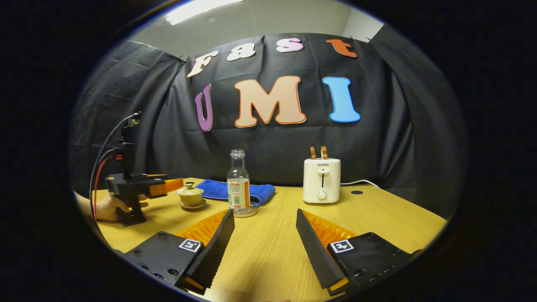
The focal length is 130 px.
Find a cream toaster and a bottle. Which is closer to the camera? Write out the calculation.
Cream toaster: pixel (321, 179), depth ≈ 40.5 cm
Bottle: pixel (238, 183), depth ≈ 34.8 cm
Comparison: 34.8 < 40.5
Closer to the camera: bottle
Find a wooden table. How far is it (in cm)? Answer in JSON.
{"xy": [268, 251], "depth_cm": 18.5}
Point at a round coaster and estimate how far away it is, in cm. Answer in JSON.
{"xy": [246, 212], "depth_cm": 35.9}
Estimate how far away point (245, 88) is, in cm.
68.5
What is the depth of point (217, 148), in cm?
76.2
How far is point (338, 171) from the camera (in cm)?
39.5
